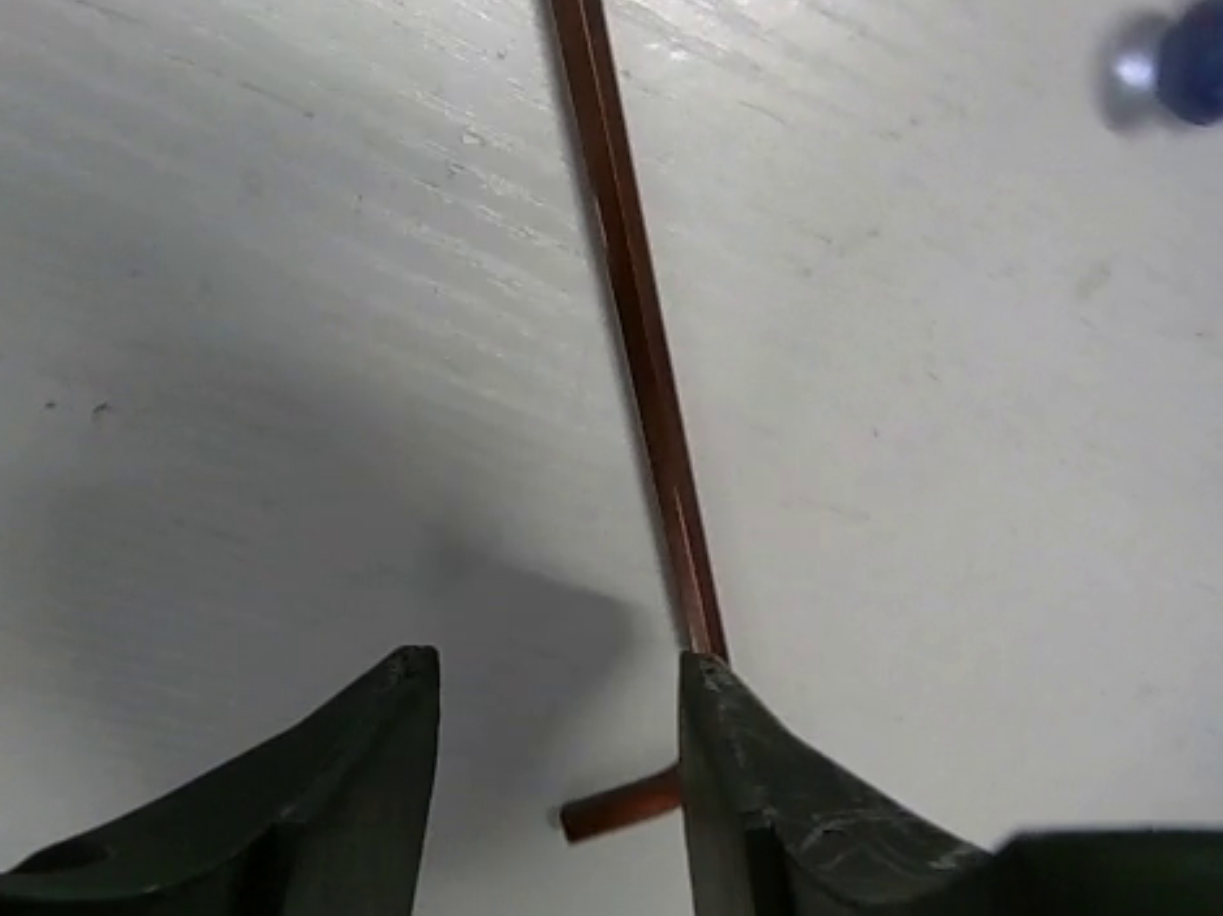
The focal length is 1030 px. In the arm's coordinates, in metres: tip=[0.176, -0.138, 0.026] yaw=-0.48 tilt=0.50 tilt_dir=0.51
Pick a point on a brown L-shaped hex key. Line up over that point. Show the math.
Brown L-shaped hex key: pixel (649, 347)
Spot straight below the gripper: (533, 626)
Gap right in the image: about 0.016 m
Gap up in the image: about 0.045 m
Image right, in the arm's axes = (cos(yaw), sin(yaw)) = (cos(-0.48), sin(-0.48)) = (0.887, -0.462)
Image up, in the arm's axes = (-sin(yaw), cos(yaw)) = (0.462, 0.887)
Move = gap right * image right + gap up * image up = 0.016 * (0.887, -0.462) + 0.045 * (0.462, 0.887) = (0.035, 0.033) m
New position = tip + move = (0.176, -0.138) + (0.035, 0.033) = (0.211, -0.105) m
Distance to move = sqrt(0.035^2 + 0.033^2) = 0.048 m
Lined up to begin with (within 0.02 m)? 0.048 >= 0.02, so no
